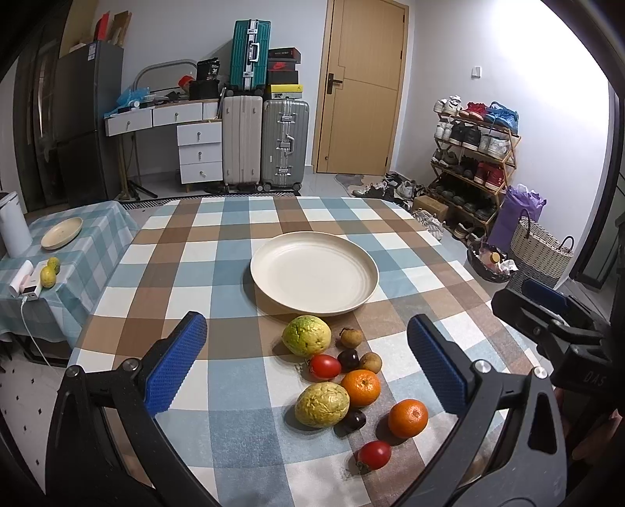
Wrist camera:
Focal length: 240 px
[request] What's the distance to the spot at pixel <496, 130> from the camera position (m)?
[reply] about 1.046m
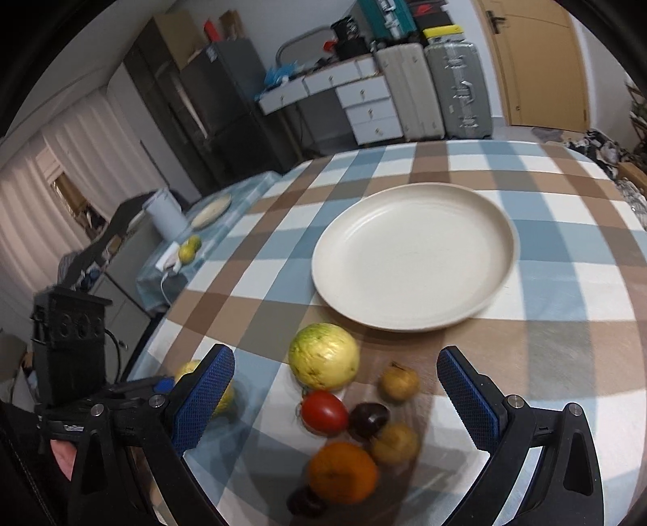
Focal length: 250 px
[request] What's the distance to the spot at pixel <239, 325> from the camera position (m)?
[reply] about 0.264m
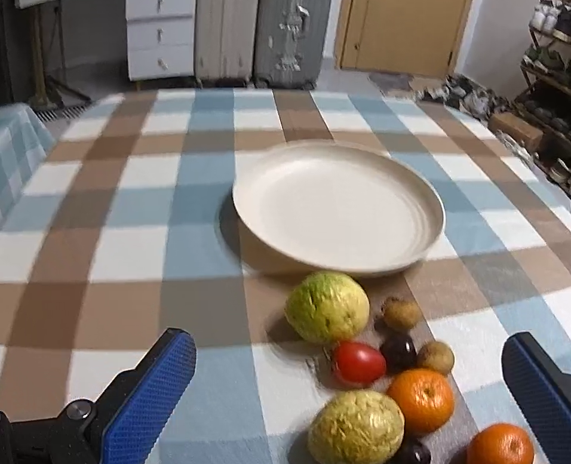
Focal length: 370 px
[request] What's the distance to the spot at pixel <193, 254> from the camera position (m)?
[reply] about 0.301m
